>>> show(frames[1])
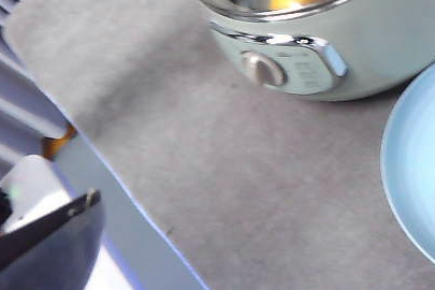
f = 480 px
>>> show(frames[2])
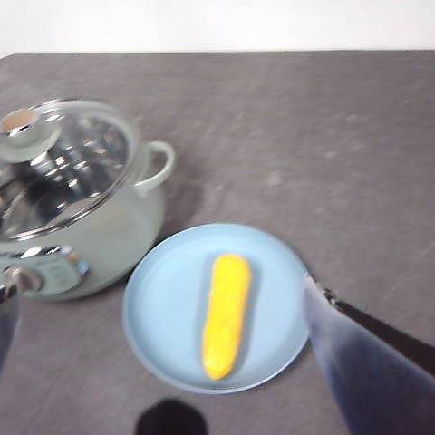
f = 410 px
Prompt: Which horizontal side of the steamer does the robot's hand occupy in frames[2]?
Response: Right

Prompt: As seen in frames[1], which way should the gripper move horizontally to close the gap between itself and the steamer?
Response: Right

